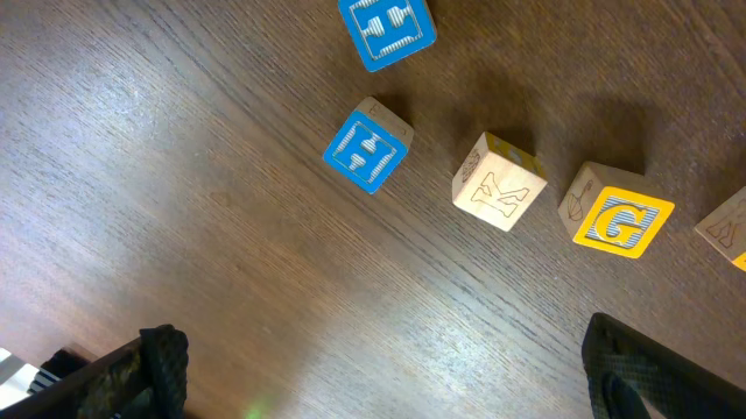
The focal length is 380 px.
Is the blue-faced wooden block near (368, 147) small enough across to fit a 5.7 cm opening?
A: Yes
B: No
A
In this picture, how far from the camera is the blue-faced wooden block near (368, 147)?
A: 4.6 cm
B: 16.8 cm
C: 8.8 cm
B
